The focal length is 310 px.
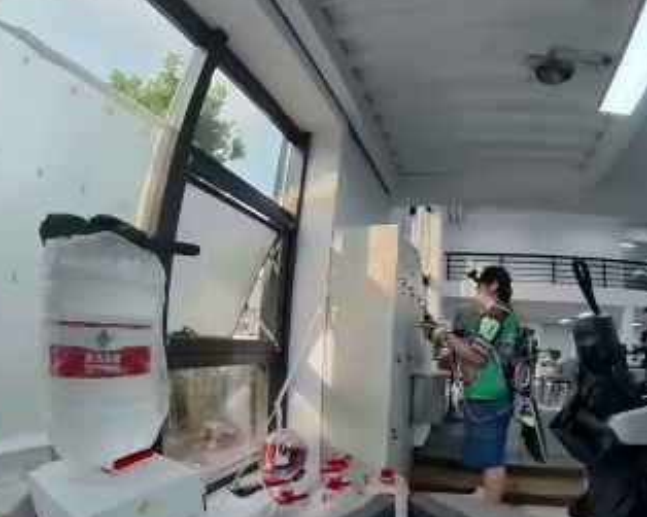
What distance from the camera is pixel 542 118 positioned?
1900mm

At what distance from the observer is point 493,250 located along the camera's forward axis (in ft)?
18.06

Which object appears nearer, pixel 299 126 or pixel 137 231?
pixel 137 231

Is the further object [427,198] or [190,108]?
[427,198]

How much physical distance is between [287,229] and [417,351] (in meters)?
1.25

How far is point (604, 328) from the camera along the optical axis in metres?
0.19

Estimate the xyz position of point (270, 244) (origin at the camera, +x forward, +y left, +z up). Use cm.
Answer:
(203.9, 33.1, 9.4)

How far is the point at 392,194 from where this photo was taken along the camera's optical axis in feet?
10.18

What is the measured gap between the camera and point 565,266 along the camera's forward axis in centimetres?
479.2

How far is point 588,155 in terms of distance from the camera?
2.07 metres

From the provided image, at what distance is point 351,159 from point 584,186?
2112 millimetres

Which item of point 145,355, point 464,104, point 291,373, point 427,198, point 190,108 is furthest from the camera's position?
point 427,198

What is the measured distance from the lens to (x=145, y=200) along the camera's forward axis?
1.26 meters

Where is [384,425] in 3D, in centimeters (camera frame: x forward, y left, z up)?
(149.2, -30.6, -90.0)

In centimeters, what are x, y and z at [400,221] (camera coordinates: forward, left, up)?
(351.7, -85.7, 44.1)

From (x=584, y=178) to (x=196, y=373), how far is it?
3283mm

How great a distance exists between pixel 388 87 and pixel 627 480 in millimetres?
2357

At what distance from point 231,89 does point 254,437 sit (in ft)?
6.69

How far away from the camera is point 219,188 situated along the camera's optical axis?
1.54m

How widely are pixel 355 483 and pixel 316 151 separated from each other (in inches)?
80.31

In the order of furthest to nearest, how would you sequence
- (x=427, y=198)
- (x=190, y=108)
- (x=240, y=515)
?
(x=427, y=198) > (x=190, y=108) > (x=240, y=515)

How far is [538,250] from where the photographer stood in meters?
5.09
